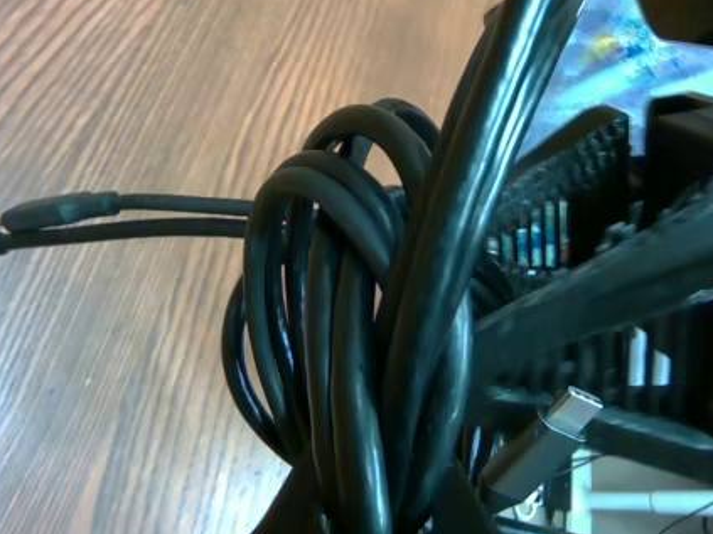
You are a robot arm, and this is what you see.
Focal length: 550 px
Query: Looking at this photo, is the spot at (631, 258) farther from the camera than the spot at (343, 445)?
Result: Yes
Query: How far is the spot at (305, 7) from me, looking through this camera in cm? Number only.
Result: 51.3
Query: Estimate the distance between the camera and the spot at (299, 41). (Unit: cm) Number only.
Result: 49.5
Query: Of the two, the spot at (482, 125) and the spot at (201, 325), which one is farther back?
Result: spot at (201, 325)
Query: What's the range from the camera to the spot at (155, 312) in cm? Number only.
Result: 36.4
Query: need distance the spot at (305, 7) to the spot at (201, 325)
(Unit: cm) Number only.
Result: 32.0
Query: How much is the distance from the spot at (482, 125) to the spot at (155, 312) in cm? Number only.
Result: 33.9
